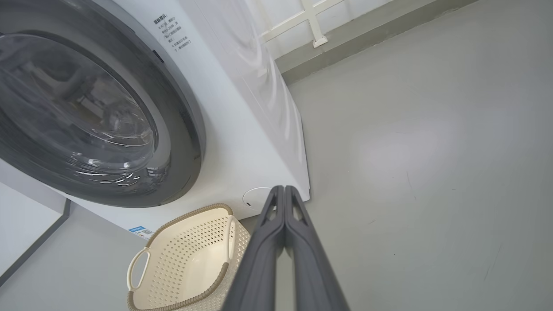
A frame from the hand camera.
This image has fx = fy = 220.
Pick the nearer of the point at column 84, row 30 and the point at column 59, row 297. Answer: That's the point at column 84, row 30.
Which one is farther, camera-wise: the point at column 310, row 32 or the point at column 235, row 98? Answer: The point at column 310, row 32 is more distant.
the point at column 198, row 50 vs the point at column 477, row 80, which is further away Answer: I think the point at column 477, row 80.
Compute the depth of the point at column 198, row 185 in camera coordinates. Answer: The point at column 198, row 185 sits about 49.3 centimeters away.
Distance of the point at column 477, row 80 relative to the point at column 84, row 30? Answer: Roughly 82.1 centimeters in a straight line.
